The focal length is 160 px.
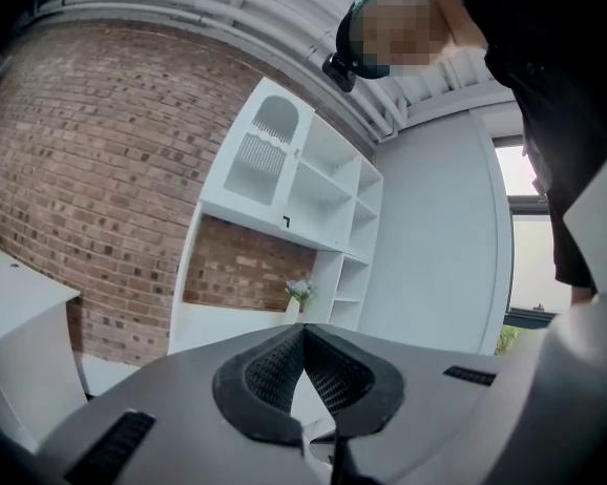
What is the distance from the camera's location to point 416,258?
1047 millimetres

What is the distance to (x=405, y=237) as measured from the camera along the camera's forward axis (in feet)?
3.771

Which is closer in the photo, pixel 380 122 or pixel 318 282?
pixel 318 282

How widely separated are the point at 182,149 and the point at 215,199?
49.2 centimetres

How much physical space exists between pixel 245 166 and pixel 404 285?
126.9 cm

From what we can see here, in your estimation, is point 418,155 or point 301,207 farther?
point 418,155

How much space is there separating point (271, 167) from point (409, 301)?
4.059ft

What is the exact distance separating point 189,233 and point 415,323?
139.2 cm

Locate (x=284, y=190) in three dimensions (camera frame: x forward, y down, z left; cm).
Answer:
(59.4, -20.2, 7.5)

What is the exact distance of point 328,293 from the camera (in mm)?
832

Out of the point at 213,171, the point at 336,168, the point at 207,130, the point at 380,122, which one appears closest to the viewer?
the point at 213,171

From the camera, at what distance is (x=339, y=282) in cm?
112.2

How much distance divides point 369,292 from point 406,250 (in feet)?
1.556

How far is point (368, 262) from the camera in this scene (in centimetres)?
96.8

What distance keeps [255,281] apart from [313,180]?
0.635 metres

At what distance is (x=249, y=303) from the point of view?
0.834 m

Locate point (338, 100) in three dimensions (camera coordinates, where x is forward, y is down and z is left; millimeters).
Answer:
(1069, -1215, -301)

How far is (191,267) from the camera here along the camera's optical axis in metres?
0.666

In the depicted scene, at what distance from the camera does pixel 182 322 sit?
1.697 ft

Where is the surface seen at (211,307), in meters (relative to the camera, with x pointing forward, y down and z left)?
(0.661, 0.308, 0.438)

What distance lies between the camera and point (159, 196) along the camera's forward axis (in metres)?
0.570

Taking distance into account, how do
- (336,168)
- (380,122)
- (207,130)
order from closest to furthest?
(207,130), (336,168), (380,122)
